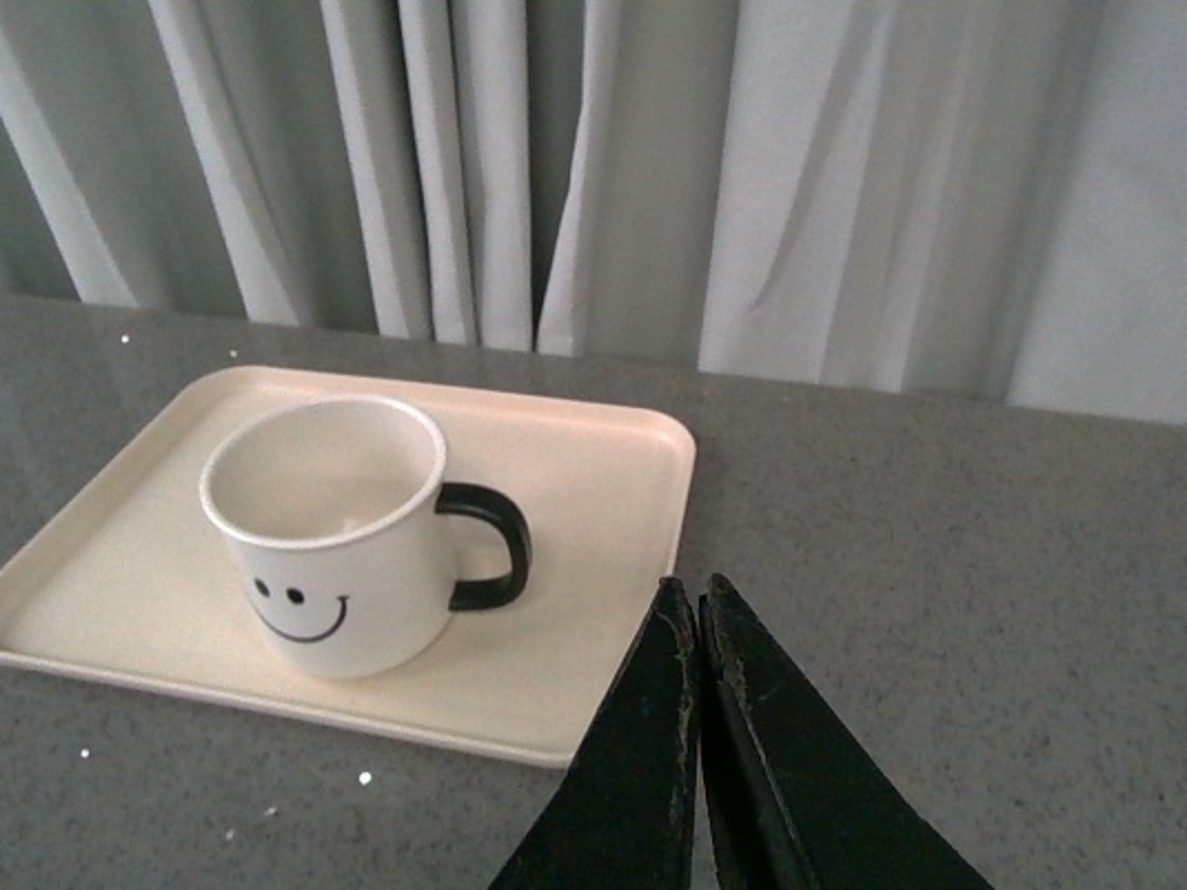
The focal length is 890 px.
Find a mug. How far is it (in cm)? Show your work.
Location: (329, 493)
Opposite edges: (298, 404), (429, 641)
Size in the image = sqrt((429 - 298)^2 + (641 - 404)^2) = 271 px
True size: about 11.5 cm
Depth = focal length * true size / size in the image = 890 * 11.5 / 271 = 37.8 cm
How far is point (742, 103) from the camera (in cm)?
45.2
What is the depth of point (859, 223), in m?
0.48
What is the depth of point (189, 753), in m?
0.34
